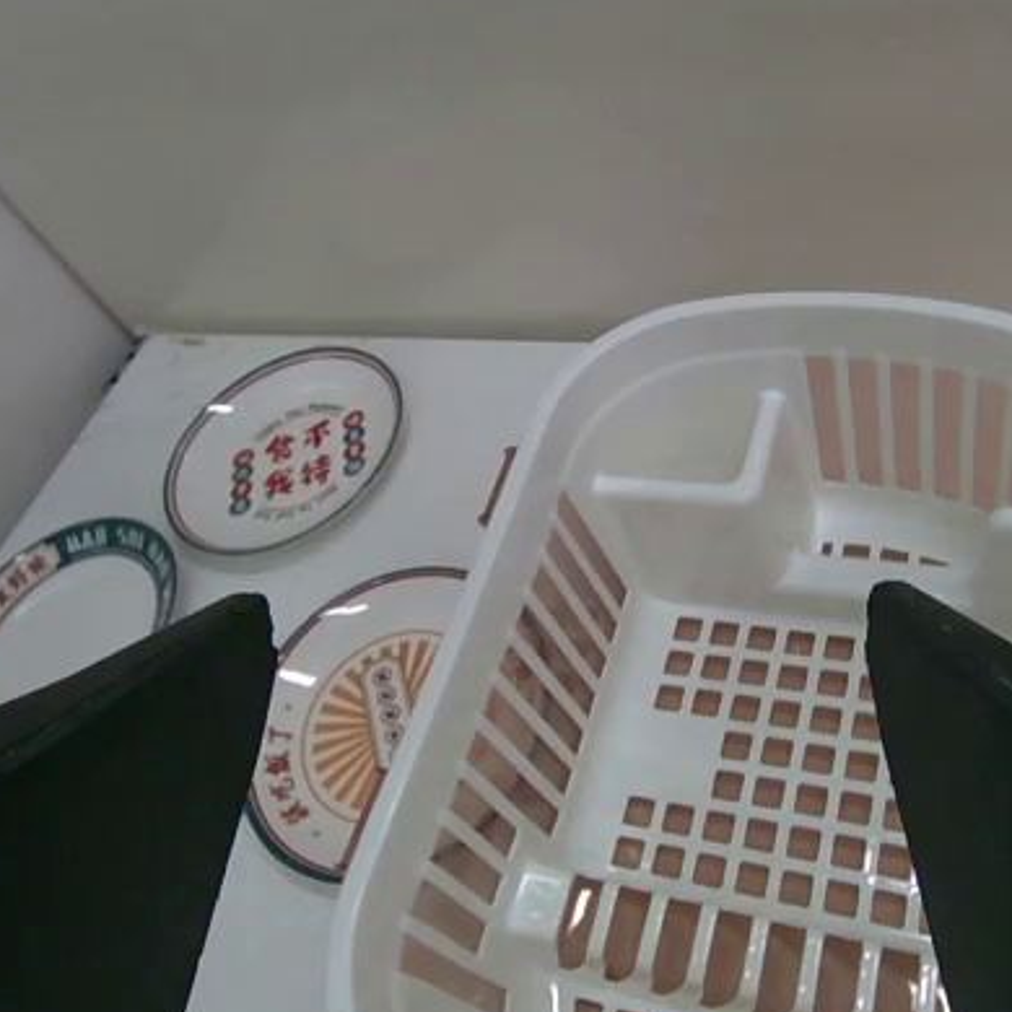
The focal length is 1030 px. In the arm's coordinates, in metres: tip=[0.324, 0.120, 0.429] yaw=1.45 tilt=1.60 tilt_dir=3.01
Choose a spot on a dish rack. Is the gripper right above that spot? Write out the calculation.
Dish rack: at (631, 878)
Spot straight below the gripper: below the picture
Gap right in the picture ≈ -0.089 m
Gap up in the picture ≈ 0.106 m
Picture right, in the arm's axes = (cos(yaw), sin(yaw)) = (cos(1.45), sin(1.45)) = (0.121, 0.993)
Picture up, in the arm's axes = (-sin(yaw), cos(yaw)) = (-0.993, 0.121)
Move = gap right × picture right + gap up × picture up = -0.089 × (0.121, 0.993) + 0.106 × (-0.993, 0.121) = (-0.116, -0.076) m
Target = tip + move = (0.324, 0.120) + (-0.116, -0.076) = (0.208, 0.044) m
Distance to move = √((-0.116)² + (-0.076)²) = 0.139 m
Lined up (within 0.02 m)? 0.139 ≥ 0.02, so no
